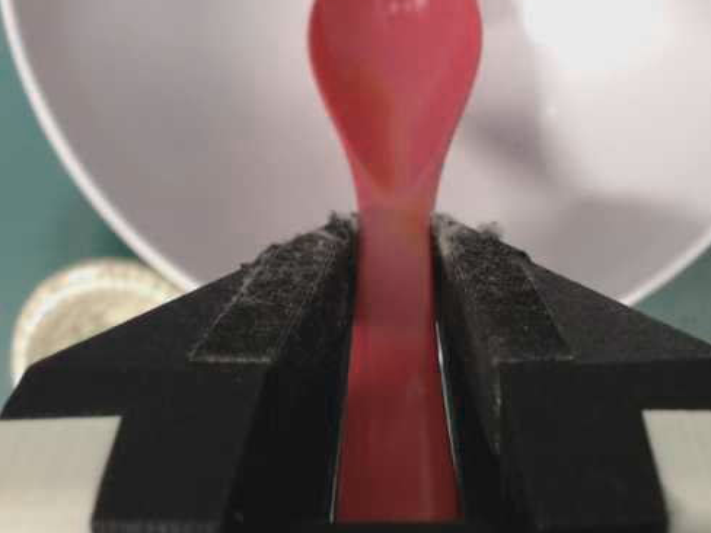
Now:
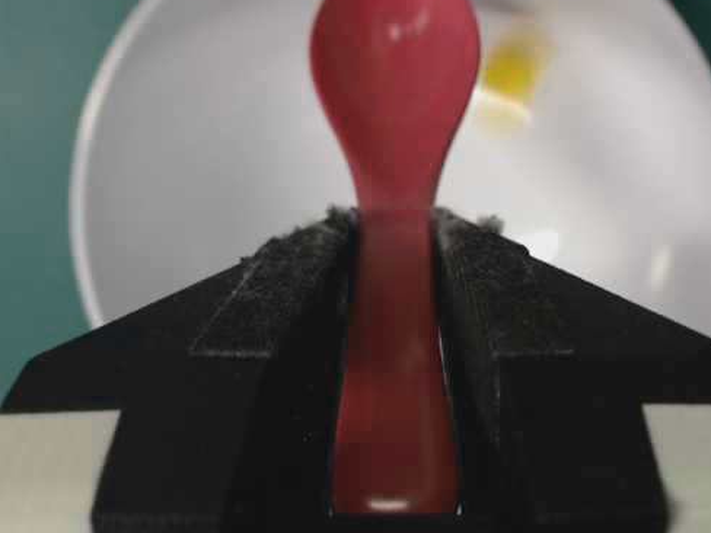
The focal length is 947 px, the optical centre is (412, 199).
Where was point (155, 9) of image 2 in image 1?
out of view
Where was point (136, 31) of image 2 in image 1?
out of view
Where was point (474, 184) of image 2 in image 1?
out of view
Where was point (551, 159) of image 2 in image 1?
out of view
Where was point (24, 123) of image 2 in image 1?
out of view
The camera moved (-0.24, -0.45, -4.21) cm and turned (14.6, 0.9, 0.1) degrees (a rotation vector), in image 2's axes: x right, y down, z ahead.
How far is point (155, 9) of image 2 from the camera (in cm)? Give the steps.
Match in image 1: out of view, so can't triangulate
Depth by eye: about 22.8 cm
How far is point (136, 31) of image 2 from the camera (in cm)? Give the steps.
Match in image 1: out of view, so can't triangulate
Depth by eye: about 22.8 cm
